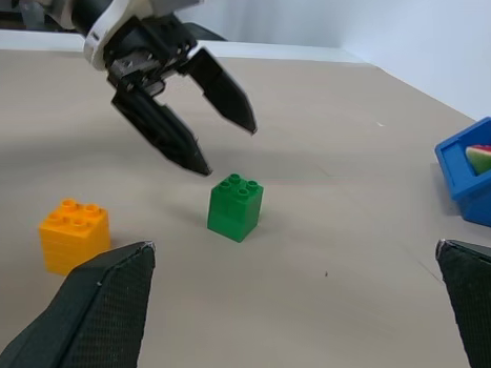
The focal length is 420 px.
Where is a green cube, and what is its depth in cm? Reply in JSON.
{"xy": [236, 207], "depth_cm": 29.6}
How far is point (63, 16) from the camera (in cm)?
29.3
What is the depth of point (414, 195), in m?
0.42
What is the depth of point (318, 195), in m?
0.39
